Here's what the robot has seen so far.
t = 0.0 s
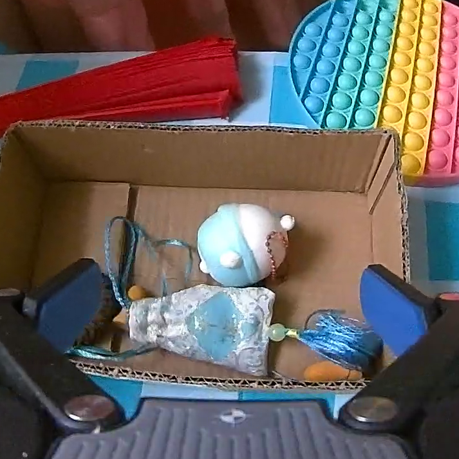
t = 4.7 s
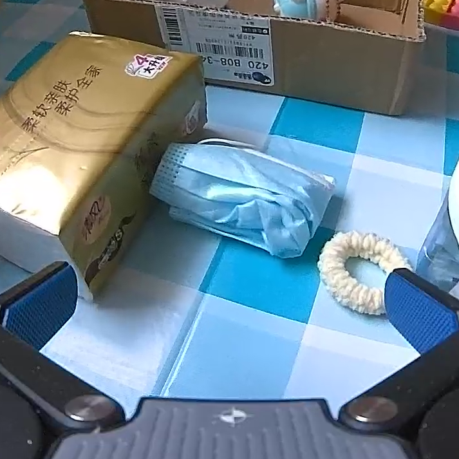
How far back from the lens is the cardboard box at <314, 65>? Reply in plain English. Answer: The distance between the lens and the cardboard box at <314, 65> is 0.288 m.
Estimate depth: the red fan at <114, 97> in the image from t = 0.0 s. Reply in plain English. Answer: The red fan at <114, 97> in the image from t = 0.0 s sits 0.345 m from the camera.
